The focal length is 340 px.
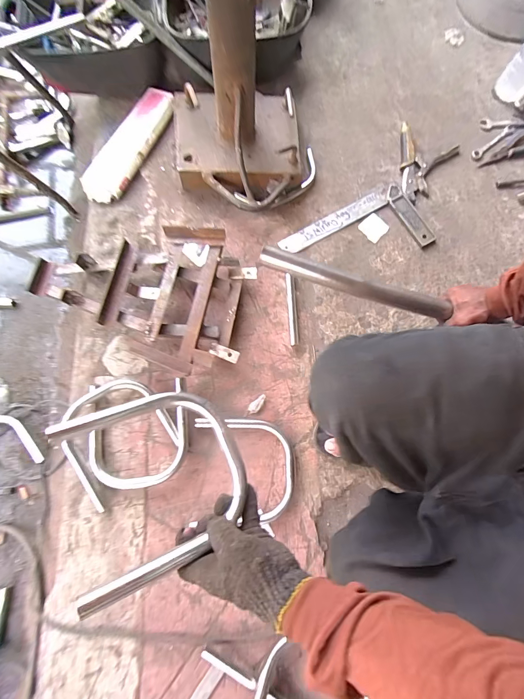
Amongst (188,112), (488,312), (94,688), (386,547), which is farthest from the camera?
(188,112)

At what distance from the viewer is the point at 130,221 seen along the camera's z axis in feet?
2.76

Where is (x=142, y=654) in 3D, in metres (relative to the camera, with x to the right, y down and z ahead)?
(-0.213, 0.541, 0.602)

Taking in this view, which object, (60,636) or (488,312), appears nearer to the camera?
(488,312)

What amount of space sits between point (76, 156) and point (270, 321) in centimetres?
87.0

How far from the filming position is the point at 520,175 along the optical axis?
2.979ft

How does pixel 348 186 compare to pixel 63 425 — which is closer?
pixel 63 425

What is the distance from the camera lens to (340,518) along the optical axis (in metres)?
0.69

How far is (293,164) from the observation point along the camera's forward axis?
81.8cm

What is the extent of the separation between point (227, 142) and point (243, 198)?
138 mm

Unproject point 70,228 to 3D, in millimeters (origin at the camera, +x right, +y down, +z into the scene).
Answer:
(-551, -348, 977)

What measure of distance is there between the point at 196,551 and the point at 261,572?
0.288ft

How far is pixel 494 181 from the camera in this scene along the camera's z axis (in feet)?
2.96

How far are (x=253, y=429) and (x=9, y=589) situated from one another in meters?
0.63

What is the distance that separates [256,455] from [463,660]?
0.49m

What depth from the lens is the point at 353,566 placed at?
42.9 cm

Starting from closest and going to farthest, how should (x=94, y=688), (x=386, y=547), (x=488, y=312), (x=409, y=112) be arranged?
(x=386, y=547) < (x=488, y=312) < (x=94, y=688) < (x=409, y=112)

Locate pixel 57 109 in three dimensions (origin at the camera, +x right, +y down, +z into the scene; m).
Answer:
(-0.627, -0.732, 1.037)

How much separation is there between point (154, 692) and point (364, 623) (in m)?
0.55

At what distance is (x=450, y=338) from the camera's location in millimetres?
338

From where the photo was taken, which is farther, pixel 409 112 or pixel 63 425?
pixel 409 112

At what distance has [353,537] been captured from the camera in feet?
1.47

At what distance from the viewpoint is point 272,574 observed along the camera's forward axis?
1.079 feet
